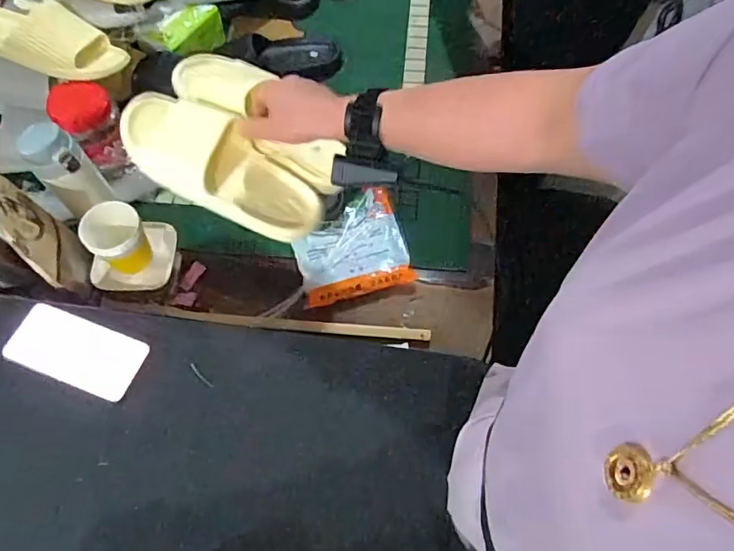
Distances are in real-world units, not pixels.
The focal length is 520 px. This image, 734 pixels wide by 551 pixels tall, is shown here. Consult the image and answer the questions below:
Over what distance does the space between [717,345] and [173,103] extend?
628 millimetres

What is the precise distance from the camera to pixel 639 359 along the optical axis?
0.795ft

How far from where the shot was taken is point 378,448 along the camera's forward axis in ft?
1.937

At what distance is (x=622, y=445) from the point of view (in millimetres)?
239

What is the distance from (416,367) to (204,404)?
249 millimetres

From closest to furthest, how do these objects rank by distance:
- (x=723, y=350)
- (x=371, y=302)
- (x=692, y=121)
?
1. (x=723, y=350)
2. (x=692, y=121)
3. (x=371, y=302)

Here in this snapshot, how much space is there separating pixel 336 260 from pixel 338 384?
232 millimetres

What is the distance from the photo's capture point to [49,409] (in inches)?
23.21

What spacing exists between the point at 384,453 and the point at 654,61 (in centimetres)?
45.8

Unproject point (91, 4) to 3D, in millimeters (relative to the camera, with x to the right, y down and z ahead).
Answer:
(-442, -432, 820)

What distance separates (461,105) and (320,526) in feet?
1.487

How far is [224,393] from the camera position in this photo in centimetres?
59.6

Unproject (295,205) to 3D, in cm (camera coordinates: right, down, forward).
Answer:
(-8.8, -8.4, 62.5)

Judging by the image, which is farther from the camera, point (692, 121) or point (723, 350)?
point (692, 121)

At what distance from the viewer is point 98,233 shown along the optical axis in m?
0.674

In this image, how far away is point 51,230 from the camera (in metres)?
0.661

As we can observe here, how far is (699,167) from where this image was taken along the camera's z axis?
0.807 ft

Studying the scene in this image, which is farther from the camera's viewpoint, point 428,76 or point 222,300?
point 428,76

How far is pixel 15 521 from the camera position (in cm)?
54.7

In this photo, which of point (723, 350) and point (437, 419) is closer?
point (723, 350)

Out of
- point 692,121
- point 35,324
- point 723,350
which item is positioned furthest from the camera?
point 35,324

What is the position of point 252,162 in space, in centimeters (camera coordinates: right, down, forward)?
(-14.0, -13.6, 62.5)

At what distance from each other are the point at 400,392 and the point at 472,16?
0.783 metres
